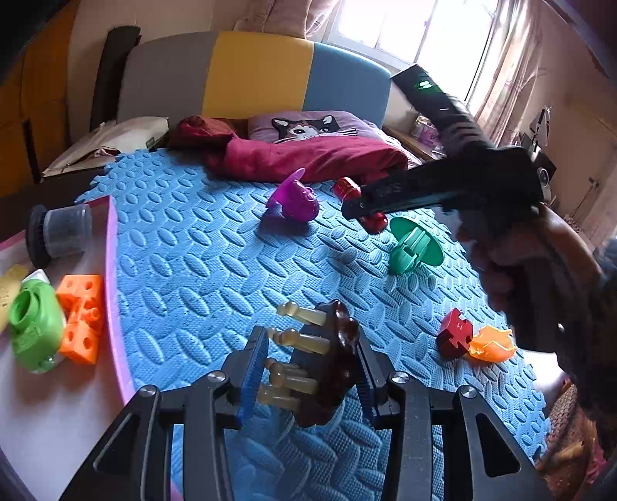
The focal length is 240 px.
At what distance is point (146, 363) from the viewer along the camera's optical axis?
11.4 cm

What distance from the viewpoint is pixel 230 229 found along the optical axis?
21.4 cm

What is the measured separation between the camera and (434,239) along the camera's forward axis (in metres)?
0.232

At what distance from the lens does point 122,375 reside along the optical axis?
0.082 metres

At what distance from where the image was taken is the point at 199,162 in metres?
0.298

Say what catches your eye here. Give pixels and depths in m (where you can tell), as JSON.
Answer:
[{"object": "capsule", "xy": [347, 187], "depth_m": 0.225}, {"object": "green flanged toy", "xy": [413, 247], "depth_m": 0.210}, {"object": "blue foam mat", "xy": [193, 247], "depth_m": 0.188}, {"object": "grey cup", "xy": [58, 231]}, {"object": "purple toy", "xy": [295, 199], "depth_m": 0.226}, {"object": "pink-rimmed white tray", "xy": [45, 411]}]

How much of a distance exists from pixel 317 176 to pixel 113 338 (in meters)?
0.302

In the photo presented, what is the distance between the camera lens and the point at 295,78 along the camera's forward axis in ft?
2.203

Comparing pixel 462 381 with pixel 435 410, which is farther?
pixel 462 381

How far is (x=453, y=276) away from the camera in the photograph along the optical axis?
25.9 centimetres

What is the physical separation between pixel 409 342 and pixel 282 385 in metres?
0.126

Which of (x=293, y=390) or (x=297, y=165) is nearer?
(x=293, y=390)

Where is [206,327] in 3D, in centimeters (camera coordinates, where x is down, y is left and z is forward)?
(3.9, 6.6, 14.4)

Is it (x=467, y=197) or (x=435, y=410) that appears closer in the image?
(x=435, y=410)

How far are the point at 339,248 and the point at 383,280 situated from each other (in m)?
0.054

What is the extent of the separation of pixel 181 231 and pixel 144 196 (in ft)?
0.294

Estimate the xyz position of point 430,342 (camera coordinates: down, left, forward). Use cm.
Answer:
(6.4, -10.9, 18.0)

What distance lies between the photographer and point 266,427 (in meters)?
0.110
